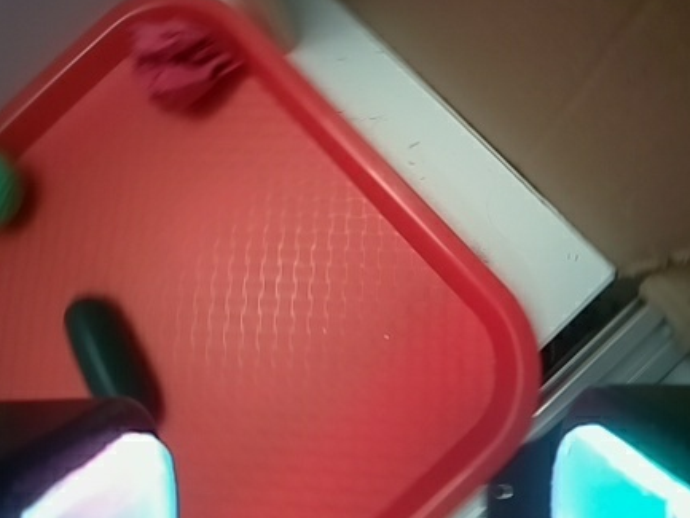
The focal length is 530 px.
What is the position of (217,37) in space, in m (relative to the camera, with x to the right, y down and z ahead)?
(-0.070, -0.122, 0.284)

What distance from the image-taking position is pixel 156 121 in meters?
0.286

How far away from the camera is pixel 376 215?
27.2cm

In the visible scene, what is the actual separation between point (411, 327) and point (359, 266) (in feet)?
0.132

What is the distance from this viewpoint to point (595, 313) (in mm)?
262

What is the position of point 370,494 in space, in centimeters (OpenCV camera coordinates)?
(1.2, 11.5, 25.6)

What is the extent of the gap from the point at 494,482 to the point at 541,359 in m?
0.063

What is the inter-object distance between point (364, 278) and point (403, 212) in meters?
0.039

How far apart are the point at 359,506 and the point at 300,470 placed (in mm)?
33

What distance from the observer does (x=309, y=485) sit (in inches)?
10.20

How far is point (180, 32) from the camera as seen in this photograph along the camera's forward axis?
0.831 ft

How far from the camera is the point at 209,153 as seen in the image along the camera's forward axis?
28.2 cm

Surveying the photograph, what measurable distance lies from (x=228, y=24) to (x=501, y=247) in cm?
18.5

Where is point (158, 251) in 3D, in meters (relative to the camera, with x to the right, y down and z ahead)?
(-0.099, -0.004, 0.278)

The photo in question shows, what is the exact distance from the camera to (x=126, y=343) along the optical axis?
26.4 cm

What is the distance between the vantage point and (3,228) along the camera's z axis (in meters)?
0.287

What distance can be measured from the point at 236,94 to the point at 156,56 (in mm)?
49

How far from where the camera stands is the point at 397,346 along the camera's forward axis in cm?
26.4
